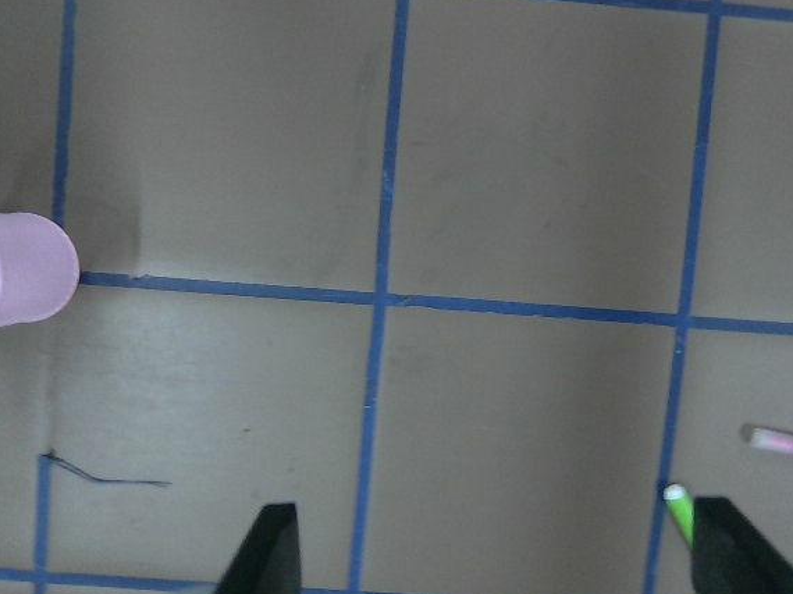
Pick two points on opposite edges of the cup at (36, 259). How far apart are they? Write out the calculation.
Actual size ≈ 7.4 cm
Edge pixels: (36, 216), (36, 320)
Size in pixels = 320 − 216 = 104 px
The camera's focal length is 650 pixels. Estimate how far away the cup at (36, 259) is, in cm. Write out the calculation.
Depth = focal length × actual size ÷ size in pixels = 650 × 7.4 ÷ 104 = 46.2 cm
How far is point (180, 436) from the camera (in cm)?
50.3
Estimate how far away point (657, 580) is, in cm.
52.6
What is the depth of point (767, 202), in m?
0.51
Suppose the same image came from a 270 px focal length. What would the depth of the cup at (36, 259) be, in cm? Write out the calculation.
Depth = focal length × actual size ÷ size in pixels = 270 × 7.4 ÷ 104 = 19.2 cm
